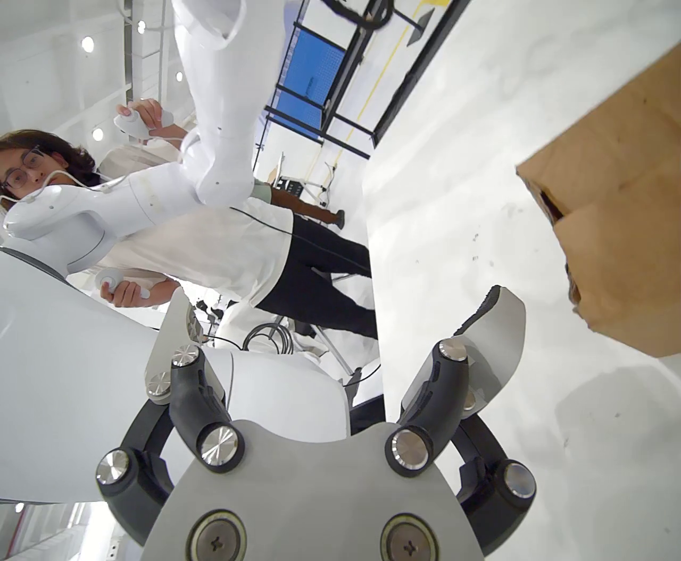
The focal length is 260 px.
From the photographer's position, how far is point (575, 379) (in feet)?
0.434

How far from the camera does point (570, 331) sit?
0.466 ft

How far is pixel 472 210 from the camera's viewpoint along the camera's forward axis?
0.241 meters

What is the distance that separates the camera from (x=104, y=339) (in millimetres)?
304

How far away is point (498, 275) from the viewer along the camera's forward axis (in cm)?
19.8

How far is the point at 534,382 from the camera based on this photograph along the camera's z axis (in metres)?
0.152

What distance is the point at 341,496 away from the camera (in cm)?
5.2

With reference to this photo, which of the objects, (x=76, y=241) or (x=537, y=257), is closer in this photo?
(x=537, y=257)

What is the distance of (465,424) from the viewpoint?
83mm

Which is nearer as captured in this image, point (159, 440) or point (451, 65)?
point (159, 440)

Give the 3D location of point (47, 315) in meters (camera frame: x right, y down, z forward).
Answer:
(-0.312, 0.045, 0.277)

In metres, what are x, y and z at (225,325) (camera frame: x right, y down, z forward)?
(-0.508, 0.262, 1.311)

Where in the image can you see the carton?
[617, 232]

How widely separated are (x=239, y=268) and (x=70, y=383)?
520 millimetres

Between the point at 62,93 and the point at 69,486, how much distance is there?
4560 millimetres

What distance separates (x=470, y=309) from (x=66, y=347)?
0.415 m

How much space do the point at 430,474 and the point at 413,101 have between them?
519mm

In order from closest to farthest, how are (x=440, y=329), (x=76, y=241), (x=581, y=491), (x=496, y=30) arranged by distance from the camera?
1. (x=581, y=491)
2. (x=440, y=329)
3. (x=496, y=30)
4. (x=76, y=241)
